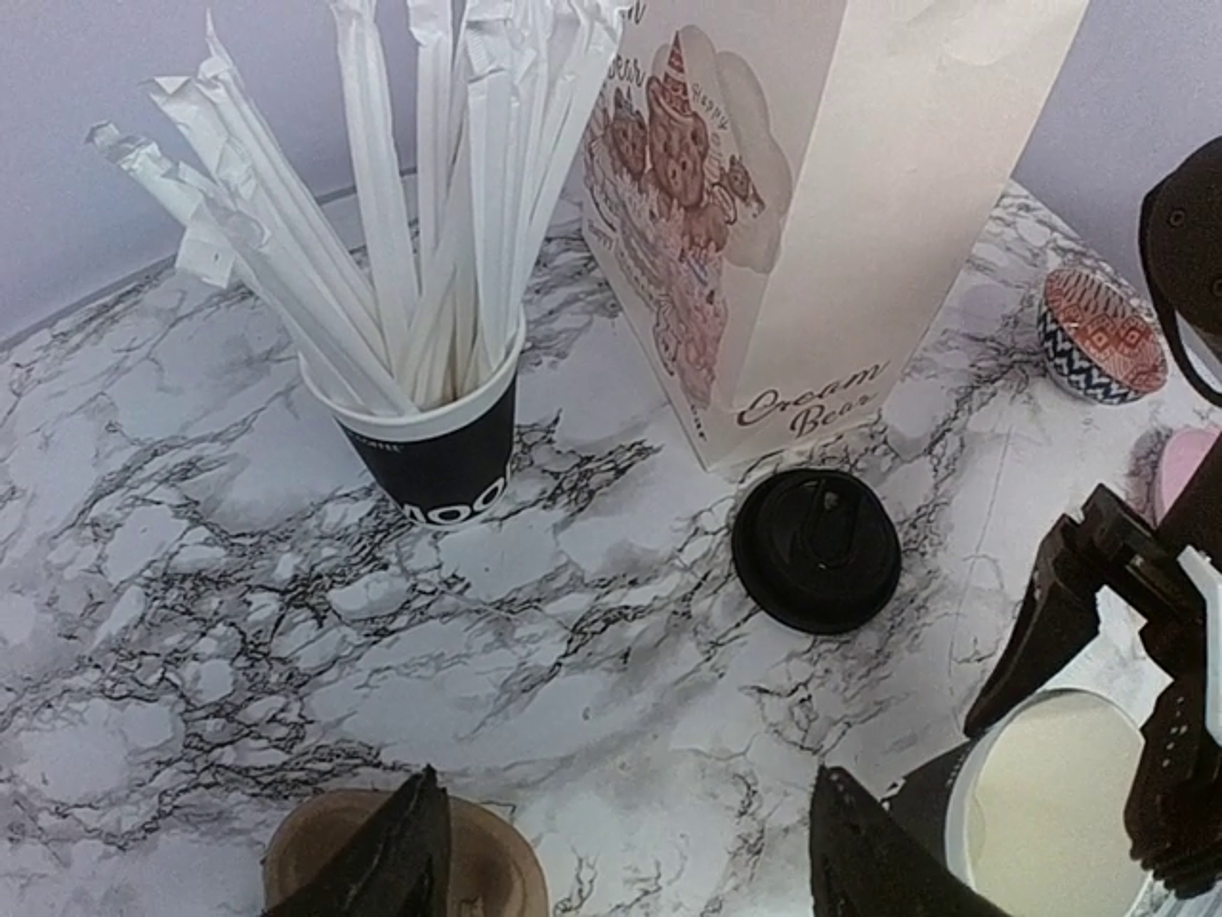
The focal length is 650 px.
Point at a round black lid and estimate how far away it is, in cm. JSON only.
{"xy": [816, 551], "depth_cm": 29.7}
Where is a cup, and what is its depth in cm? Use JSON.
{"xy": [1039, 803], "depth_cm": 15.8}
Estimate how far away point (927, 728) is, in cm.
26.9
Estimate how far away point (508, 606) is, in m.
0.289
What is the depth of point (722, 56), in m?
0.193
